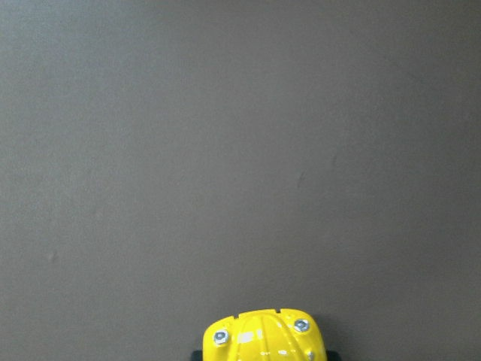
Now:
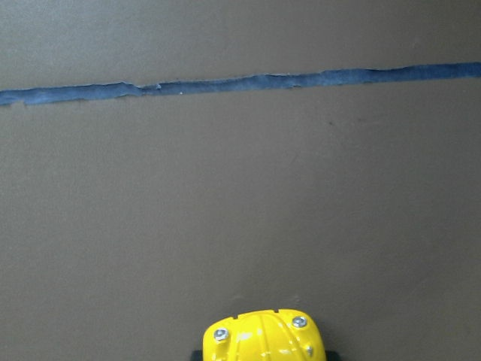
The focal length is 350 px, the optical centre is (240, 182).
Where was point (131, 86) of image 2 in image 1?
out of view
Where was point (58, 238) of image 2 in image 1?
out of view
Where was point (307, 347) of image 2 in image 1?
moved
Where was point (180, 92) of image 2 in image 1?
out of view
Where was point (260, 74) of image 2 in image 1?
out of view
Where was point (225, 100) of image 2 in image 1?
out of view
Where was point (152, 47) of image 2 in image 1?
out of view
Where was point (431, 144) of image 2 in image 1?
out of view
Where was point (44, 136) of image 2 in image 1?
out of view
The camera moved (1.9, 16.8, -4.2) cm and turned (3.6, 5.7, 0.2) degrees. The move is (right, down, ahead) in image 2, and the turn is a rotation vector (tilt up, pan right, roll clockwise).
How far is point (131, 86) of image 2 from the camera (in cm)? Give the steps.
Match in image 1: out of view, so can't triangulate
Depth ≈ 18.6 cm
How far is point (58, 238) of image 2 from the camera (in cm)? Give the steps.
Match in image 1: out of view, so can't triangulate
Depth ≈ 16.3 cm
